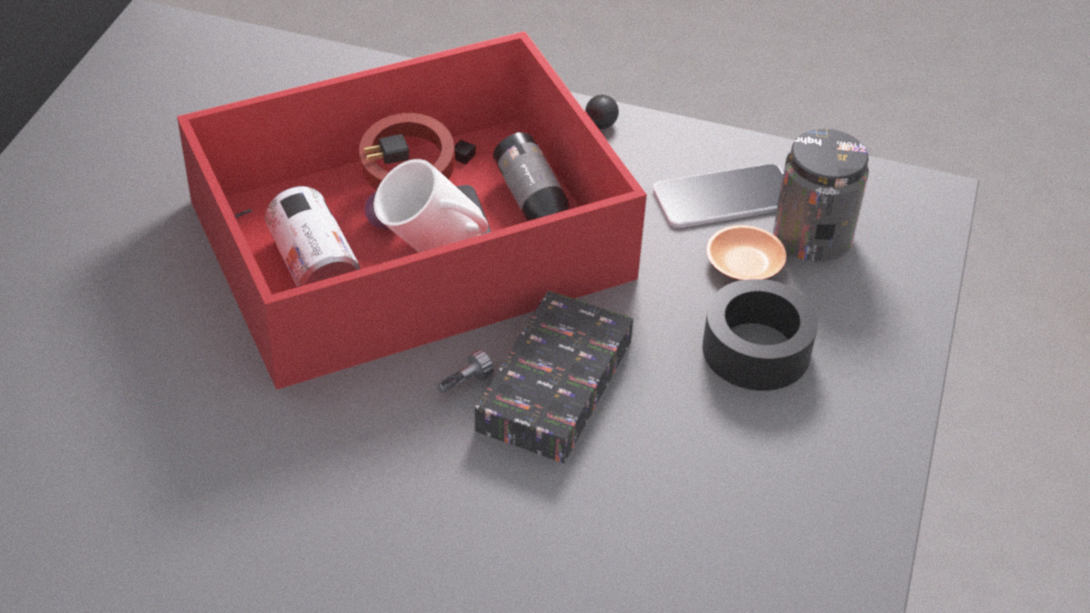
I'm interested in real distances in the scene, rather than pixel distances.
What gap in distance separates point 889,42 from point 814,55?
18.7 centimetres

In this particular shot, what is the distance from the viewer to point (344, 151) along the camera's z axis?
1.79 metres

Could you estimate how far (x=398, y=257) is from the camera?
170.4 centimetres

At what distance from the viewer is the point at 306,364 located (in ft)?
5.14

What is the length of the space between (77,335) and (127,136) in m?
0.32

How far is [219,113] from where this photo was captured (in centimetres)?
168.3

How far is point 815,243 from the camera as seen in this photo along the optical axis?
5.574ft

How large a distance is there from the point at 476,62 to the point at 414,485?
0.53 metres

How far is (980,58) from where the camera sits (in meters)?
3.59

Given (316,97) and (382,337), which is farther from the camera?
(316,97)

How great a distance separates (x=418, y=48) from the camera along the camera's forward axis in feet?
11.64

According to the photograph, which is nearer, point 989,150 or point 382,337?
point 382,337

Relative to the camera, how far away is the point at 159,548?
143.4cm

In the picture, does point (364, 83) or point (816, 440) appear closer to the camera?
point (816, 440)

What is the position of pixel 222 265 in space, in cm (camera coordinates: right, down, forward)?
(-33.7, -4.3, 167.1)

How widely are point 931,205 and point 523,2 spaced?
6.684 feet

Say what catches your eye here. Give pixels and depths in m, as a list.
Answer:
- jar [821, 195]: 1.652 m
- bolt [474, 368]: 1.574 m

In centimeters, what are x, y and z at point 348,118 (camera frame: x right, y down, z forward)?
(-21.7, -20.7, 176.4)
